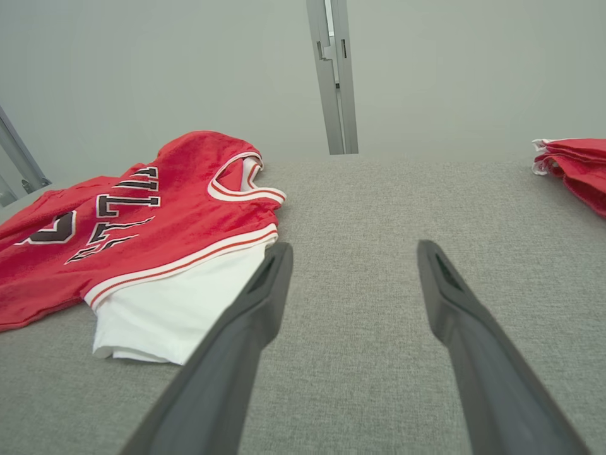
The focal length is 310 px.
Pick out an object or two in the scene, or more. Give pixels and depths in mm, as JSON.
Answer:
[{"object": "white sleeve", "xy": [173, 309], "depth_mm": 247}]

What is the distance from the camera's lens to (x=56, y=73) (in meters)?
0.89

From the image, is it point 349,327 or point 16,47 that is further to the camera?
point 16,47

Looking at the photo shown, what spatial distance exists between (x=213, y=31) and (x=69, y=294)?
2.167 ft

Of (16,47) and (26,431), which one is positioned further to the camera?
(16,47)

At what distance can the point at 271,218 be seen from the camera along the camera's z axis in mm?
298

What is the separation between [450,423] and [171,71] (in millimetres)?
898

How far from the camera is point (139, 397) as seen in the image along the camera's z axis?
21.0cm

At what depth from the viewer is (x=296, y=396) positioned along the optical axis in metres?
0.19

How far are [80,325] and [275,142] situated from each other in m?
0.65

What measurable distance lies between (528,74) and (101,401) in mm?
826

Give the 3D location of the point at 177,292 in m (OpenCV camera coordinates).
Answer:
(-0.099, 0.052, 0.262)

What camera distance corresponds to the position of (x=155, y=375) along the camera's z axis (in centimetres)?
21.8

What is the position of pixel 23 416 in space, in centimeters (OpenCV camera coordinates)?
(-18.7, 12.7, 22.0)

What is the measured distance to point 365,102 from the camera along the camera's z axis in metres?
0.71

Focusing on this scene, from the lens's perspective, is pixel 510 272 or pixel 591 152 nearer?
pixel 510 272

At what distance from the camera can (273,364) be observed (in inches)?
8.01

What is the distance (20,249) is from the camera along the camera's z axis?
1.079 ft
